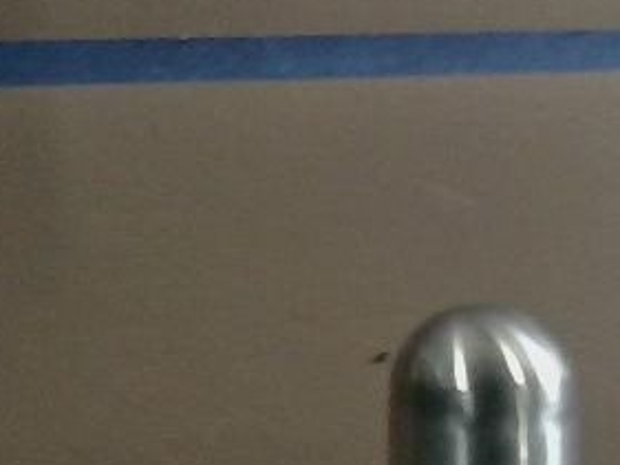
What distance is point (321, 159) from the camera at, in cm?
approximately 22.3 centimetres
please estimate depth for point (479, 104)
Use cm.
approximately 22.6 centimetres
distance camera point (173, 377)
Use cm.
approximately 21.8 centimetres
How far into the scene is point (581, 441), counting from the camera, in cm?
approximately 21.9 centimetres
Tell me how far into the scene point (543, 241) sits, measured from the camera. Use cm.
approximately 22.4 centimetres
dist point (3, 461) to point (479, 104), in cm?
approximately 12.5 centimetres
